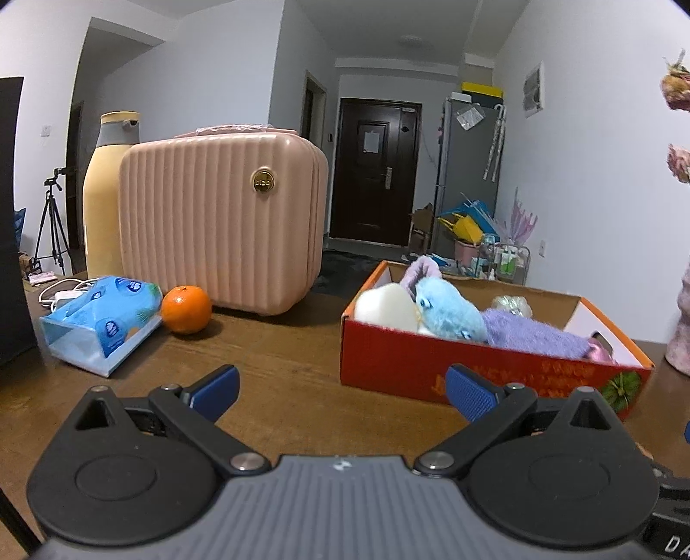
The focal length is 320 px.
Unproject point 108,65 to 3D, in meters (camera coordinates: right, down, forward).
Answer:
(-2.776, -2.562, 2.382)

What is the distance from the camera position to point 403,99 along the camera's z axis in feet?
13.078

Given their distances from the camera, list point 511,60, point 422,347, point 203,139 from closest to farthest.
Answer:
1. point 422,347
2. point 203,139
3. point 511,60

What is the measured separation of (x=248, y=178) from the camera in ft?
1.144

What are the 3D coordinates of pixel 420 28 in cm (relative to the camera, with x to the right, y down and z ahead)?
(79.9, -266.2, 258.5)

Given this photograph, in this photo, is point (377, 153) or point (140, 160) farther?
point (377, 153)

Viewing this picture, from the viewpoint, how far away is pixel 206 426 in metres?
0.071

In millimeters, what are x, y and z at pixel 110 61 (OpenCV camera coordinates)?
(-2735, -2598, 2366)

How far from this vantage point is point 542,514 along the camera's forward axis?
36 mm

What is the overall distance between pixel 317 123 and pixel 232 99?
5.029ft

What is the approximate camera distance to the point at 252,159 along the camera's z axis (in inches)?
13.44

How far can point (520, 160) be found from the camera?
198.9 cm

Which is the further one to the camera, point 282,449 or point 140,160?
point 140,160

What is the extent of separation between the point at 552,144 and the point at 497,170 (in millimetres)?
1156

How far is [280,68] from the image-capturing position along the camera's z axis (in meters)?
2.333

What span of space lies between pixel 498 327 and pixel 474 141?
8.884 feet

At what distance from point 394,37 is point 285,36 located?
144.6 cm

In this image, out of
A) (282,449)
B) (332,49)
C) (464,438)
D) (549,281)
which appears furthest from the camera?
(332,49)

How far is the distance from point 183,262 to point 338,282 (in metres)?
0.840

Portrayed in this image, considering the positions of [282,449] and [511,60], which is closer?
[282,449]

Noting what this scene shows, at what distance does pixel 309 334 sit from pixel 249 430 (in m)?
0.170

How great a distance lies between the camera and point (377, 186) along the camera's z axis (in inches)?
176.40

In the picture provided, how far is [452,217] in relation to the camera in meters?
2.576
